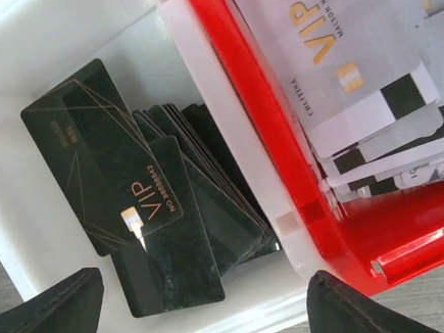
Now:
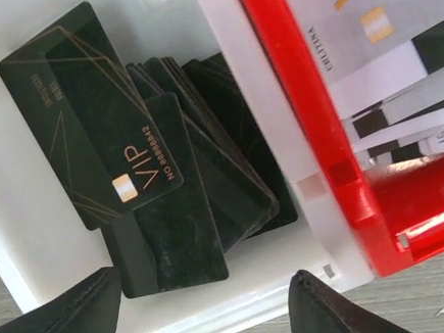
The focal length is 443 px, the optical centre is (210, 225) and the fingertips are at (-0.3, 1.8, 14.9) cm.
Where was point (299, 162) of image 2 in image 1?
[275, 200]
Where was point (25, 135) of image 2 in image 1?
[44, 172]
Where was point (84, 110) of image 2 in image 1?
[96, 151]
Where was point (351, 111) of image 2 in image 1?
[331, 151]
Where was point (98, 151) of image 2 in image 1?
[109, 186]
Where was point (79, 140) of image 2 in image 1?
[92, 176]
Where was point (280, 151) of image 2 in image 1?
[258, 190]
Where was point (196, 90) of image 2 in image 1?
[195, 132]
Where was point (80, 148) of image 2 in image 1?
[92, 184]
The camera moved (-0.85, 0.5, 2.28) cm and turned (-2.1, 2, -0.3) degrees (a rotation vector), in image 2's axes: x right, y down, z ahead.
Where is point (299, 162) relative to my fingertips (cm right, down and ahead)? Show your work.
Same point in image 1: (275, 200)
Lens distortion: small
Without the rotation = (275, 200) rotated by (2.1, -2, 0.3) degrees = (260, 184)
Shift in x = 260 - 299 = -39 px
Pixels from centre = 260 - 210 = 50 px
Depth = (focal length × move right - pixels from centre × move ahead) / shift = (443 × (-0.85) - 50 × 2.28) / (-39) = (-376.55 - 114) / (-39) = -490.55 / (-39) = 12.6 cm
Right of the camera = (x - centre x) × depth / focal length = (299 - 210) × 12.6 / 443 = 2.5 cm
Down from the camera = (y - centre y) × depth / focal length = (162 - 225) × 12.6 / 443 = -1.8 cm
From the fingertips = (right, down, depth) - fingertips = (2.5, -1.8, 12.6) - (-0.3, 1.8, 14.9) = (2.8, -3.6, -2.3) cm
Is that point where the fingertips would close? no
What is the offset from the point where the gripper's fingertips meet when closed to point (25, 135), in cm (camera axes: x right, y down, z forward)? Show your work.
Same point in image 1: (44, 172)
Lens distortion: small
Without the rotation = (44, 172) rotated by (2.1, -2, 0.3) degrees = (26, 154)
Shift in y = 154 - 135 = 19 px
Pixels from centre = 154 - 225 = -71 px
Depth = (focal length × move down - pixels from centre × move ahead) / shift = (443 × 0.5 - (-71) × 2.28) / 19 = (221.5 - (-161.88)) / 19 = 383.38 / 19 = 20.2 cm
Right of the camera = (x - centre x) × depth / focal length = (25 - 210) × 20.2 / 443 = -8.4 cm
Down from the camera = (y - centre y) × depth / focal length = (135 - 225) × 20.2 / 443 = -4.1 cm
From the fingertips = (right, down, depth) - fingertips = (-8.4, -4.1, 20.2) - (-0.3, 1.8, 14.9) = (-8.1, -5.9, 5.3) cm
Is that point where the fingertips would close? no
